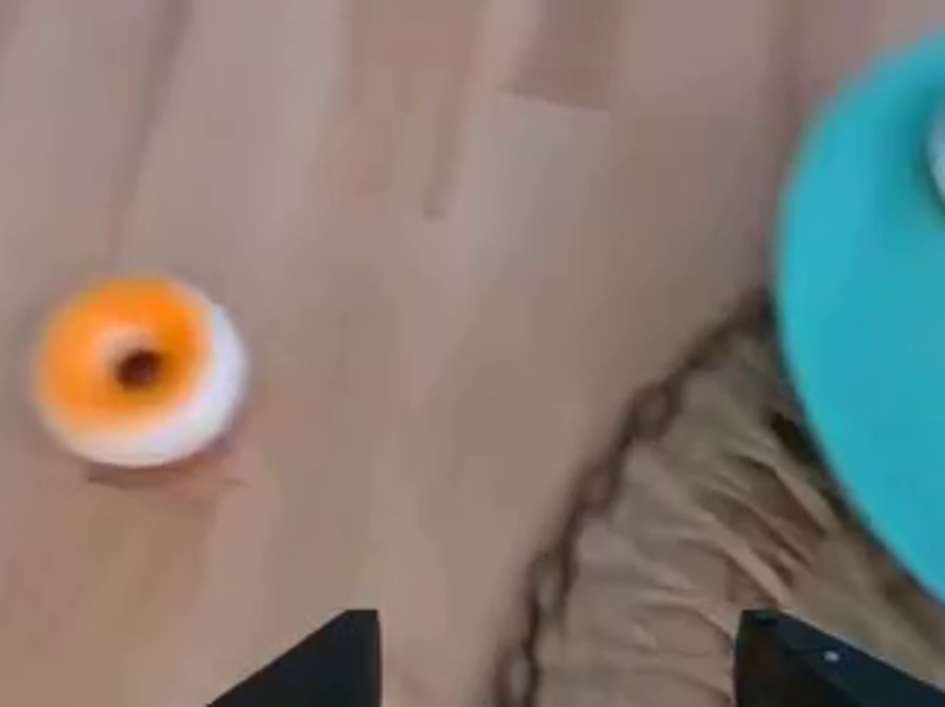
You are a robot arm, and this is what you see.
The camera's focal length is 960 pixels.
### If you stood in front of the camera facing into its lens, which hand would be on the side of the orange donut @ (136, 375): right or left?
right

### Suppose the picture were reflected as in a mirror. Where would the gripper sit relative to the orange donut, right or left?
left

